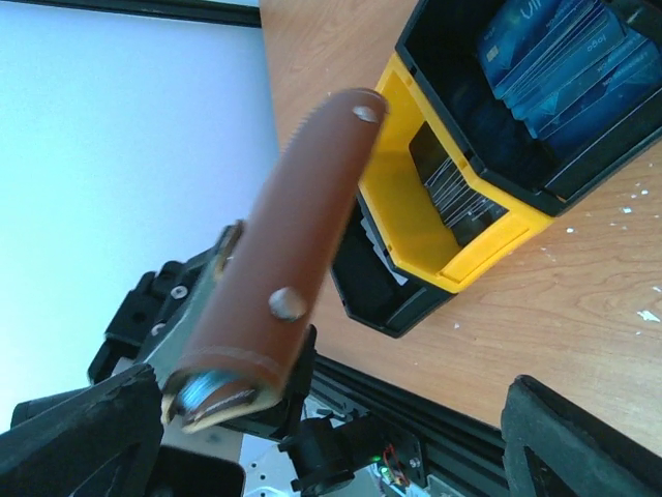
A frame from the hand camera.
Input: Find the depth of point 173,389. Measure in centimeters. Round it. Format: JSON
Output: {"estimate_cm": 9}
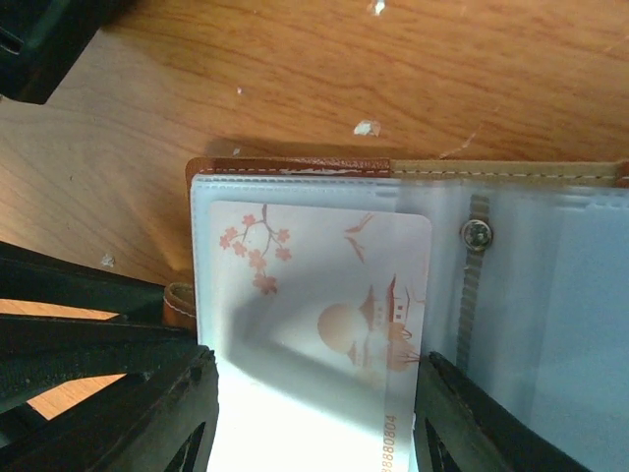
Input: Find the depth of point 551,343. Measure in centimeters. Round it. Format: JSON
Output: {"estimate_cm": 8}
